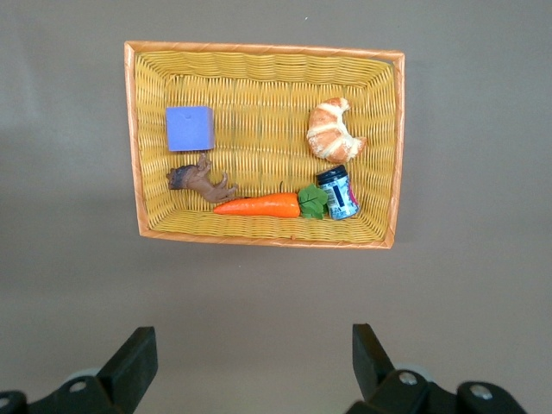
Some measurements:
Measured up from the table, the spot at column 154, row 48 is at seven centimetres.
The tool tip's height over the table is forty centimetres.
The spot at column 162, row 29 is zero centimetres above the table.
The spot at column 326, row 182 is three centimetres above the table.
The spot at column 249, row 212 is two centimetres above the table.
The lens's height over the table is fifty-five centimetres.
